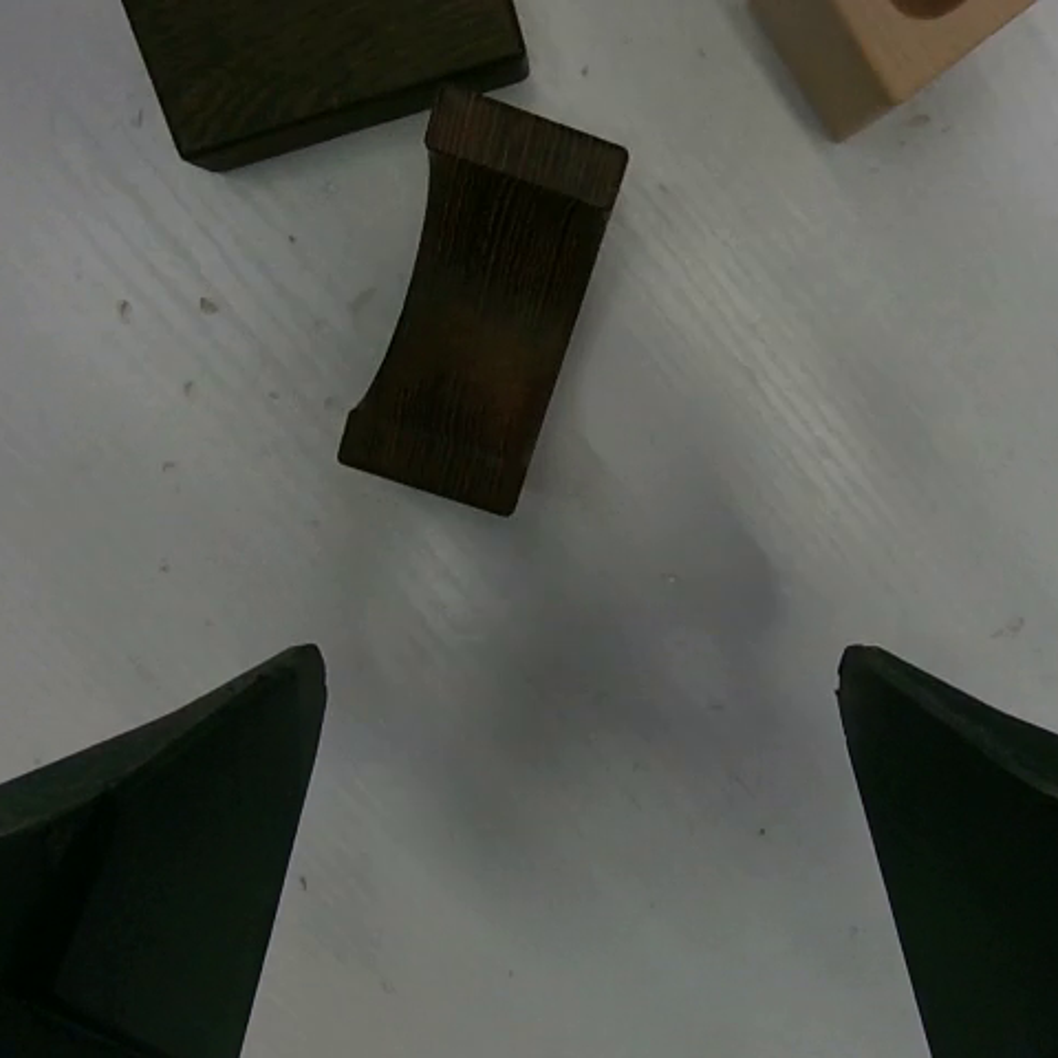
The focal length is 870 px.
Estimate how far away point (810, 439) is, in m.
0.16
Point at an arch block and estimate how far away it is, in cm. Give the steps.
Position in the image: (483, 298)
Endpoints: (415, 488), (536, 115)
Apparent size = sqrt((536 - 415)**2 + (488 - 115)**2) = 392 px
Physical size ~ 6.2 cm
Depth = focal length * physical size / apparent size = 870 * 6.2 / 392 = 13.8 cm
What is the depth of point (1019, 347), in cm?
15.5
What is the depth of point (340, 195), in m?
0.15
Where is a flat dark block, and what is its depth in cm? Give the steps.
Position in the image: (327, 67)
Endpoints: (153, 85), (510, 85)
Apparent size = 510 - 153 = 357 px
Physical size ~ 5.7 cm
Depth = focal length * physical size / apparent size = 870 * 5.7 / 357 = 13.9 cm
